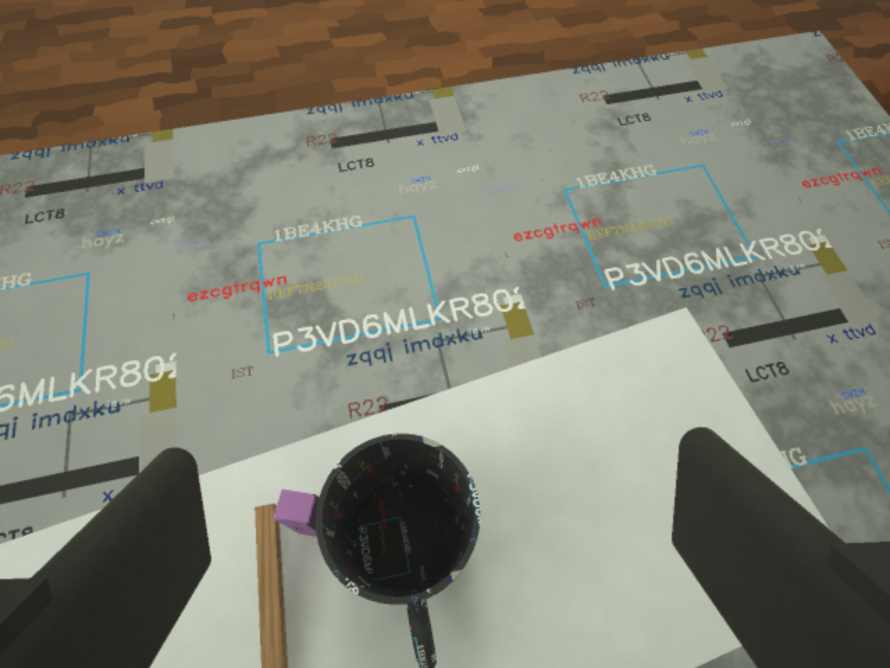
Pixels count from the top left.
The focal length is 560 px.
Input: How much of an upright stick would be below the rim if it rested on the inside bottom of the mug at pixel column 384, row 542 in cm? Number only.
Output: 9
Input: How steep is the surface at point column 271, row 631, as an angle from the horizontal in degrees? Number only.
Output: 0
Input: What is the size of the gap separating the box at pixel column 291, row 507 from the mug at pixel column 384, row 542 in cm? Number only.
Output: 1
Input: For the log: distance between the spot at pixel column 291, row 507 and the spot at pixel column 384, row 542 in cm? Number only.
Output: 8
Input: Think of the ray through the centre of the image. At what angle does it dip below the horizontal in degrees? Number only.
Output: 63
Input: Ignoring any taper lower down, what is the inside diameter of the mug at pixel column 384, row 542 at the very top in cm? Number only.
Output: 8
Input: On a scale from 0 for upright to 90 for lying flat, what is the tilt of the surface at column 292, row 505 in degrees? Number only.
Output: 90
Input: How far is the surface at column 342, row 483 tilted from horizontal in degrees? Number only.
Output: 88
